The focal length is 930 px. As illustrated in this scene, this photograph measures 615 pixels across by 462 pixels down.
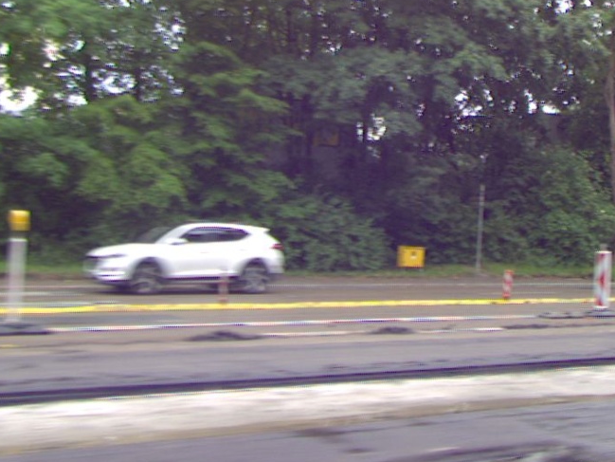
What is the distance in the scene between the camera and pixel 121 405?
8209mm

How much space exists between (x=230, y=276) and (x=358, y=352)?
11271 millimetres

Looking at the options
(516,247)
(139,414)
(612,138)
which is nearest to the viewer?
(139,414)

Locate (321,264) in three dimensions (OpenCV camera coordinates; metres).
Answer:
(0.43, 0.97, 28.19)

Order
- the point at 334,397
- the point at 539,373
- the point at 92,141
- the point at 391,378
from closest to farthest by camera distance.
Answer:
the point at 334,397 < the point at 391,378 < the point at 539,373 < the point at 92,141

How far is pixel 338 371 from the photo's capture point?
1006cm

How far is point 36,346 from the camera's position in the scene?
35.7 ft

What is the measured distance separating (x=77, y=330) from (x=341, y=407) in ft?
17.2

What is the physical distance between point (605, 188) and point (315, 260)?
1381cm

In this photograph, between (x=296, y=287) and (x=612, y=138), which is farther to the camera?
(x=612, y=138)

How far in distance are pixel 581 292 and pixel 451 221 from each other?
9.96 meters

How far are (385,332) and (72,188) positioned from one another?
51.8ft

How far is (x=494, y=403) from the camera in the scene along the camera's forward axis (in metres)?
8.78

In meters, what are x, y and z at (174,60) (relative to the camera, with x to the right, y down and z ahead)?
(-4.29, -5.30, 30.42)

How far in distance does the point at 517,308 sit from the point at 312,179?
39.4ft

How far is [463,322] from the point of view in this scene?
14921mm

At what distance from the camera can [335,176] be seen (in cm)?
3623

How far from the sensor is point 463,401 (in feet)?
29.2

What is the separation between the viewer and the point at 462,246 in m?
32.4

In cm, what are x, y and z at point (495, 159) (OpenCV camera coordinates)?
(758, -275, 3756)

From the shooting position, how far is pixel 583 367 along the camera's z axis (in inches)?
436

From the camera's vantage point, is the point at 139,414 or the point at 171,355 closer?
the point at 139,414

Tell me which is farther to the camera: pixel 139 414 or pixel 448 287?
pixel 448 287
